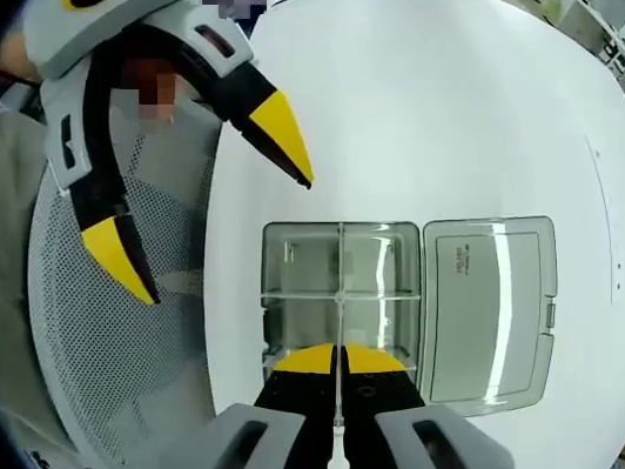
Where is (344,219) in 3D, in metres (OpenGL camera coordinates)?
(0.030, 0.014, -0.226)

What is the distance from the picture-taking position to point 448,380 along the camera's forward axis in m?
0.153

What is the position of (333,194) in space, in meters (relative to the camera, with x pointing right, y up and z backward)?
(0.019, 0.038, -0.231)

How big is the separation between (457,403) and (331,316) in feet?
0.456

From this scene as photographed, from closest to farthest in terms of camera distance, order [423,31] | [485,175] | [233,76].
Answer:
[233,76]
[485,175]
[423,31]

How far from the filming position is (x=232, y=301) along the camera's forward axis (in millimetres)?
227

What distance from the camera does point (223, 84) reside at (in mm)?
92

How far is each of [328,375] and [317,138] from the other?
0.224 m

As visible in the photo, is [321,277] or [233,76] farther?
[321,277]

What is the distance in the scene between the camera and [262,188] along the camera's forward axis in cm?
24.2

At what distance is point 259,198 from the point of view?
0.241m

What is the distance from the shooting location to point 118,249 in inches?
3.29

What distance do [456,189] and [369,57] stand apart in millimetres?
206

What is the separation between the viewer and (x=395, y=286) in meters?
0.208

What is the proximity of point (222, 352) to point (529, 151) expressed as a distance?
1.407 ft

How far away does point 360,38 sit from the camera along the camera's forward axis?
266mm

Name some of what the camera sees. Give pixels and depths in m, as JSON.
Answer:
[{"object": "worktop", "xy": [441, 89], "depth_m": 0.238}]

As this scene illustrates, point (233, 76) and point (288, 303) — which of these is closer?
point (233, 76)
